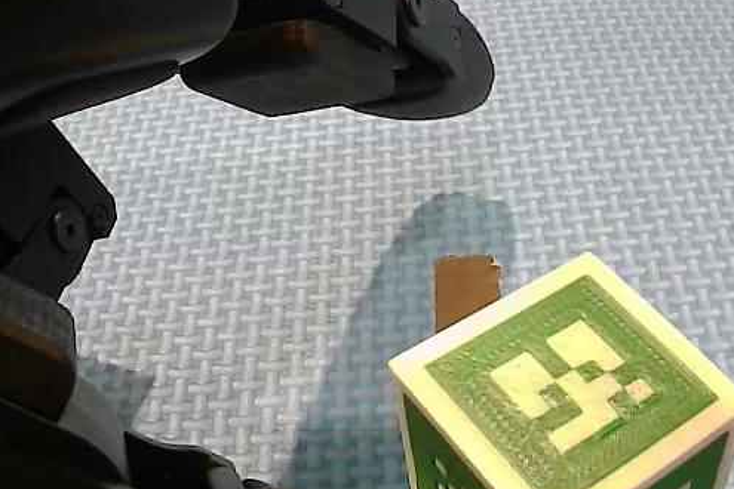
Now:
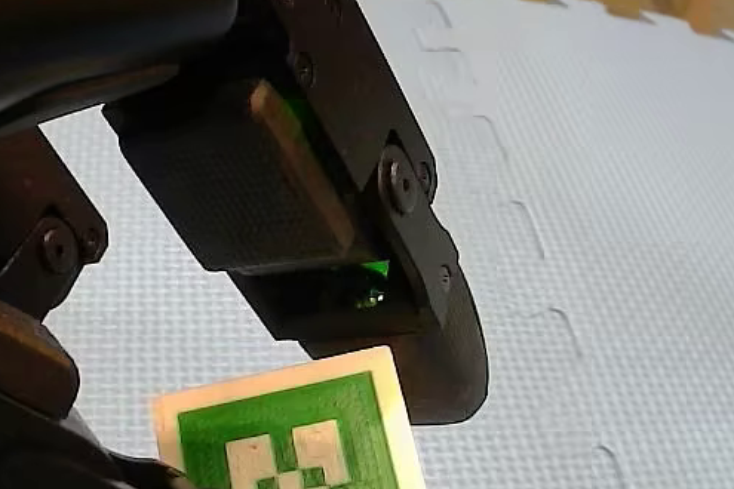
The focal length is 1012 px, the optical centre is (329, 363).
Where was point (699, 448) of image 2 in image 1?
out of view
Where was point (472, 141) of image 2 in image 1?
out of view
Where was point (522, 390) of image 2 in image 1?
out of view
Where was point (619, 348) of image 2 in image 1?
out of view
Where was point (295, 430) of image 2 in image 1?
moved
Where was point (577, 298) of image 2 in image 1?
out of view
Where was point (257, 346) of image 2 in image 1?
[605, 37]
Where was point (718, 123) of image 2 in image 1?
out of view
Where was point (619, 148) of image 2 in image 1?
out of view
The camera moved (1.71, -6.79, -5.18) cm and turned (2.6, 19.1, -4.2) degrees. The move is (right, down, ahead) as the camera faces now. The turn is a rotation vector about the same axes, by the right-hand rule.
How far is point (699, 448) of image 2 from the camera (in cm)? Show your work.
In image 1: out of view, so can't triangulate
Estimated depth ~ 30.5 cm
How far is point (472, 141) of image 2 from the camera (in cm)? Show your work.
In image 1: out of view, so can't triangulate
Estimated depth ~ 41.1 cm
